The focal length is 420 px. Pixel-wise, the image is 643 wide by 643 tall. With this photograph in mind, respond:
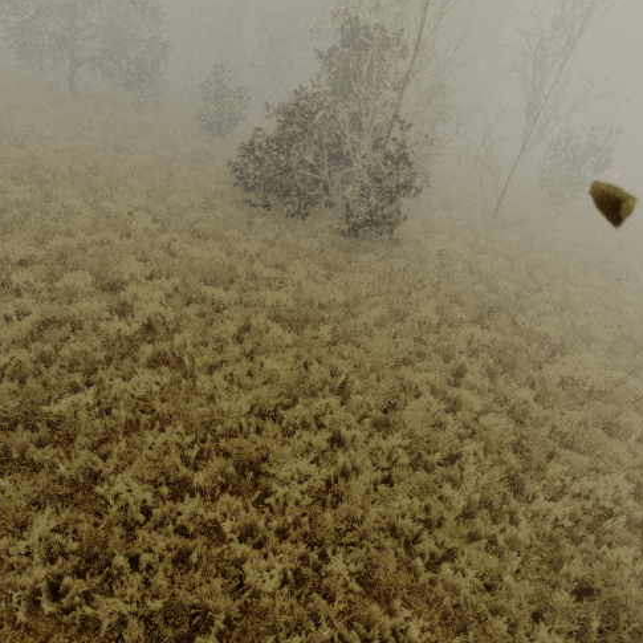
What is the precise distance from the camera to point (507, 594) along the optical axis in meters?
4.73

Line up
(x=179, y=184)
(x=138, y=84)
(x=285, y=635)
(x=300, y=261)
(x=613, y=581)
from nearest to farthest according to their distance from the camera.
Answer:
1. (x=285, y=635)
2. (x=613, y=581)
3. (x=300, y=261)
4. (x=179, y=184)
5. (x=138, y=84)

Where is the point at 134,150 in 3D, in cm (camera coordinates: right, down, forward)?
(-762, -693, 1794)

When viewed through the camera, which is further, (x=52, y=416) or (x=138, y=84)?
(x=138, y=84)

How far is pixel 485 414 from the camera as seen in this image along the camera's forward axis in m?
7.66

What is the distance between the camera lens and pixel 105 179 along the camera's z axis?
1381 centimetres

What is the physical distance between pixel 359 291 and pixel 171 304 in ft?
14.6

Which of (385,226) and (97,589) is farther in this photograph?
(385,226)

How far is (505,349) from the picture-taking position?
9.28m

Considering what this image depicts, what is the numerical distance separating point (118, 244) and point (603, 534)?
10.6 meters

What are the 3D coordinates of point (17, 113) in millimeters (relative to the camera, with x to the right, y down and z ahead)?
(-13243, -9032, 19371)

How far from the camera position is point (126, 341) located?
741 cm

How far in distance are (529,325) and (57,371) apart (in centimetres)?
1041

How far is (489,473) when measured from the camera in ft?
19.7

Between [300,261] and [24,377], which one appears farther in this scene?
[300,261]

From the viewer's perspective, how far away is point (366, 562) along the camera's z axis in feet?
15.7

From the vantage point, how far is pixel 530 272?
14964mm

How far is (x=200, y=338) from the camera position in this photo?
7.62 m

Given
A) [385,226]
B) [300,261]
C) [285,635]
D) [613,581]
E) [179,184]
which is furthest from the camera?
[179,184]

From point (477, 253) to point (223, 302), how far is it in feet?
33.7

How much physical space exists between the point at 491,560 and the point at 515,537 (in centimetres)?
82
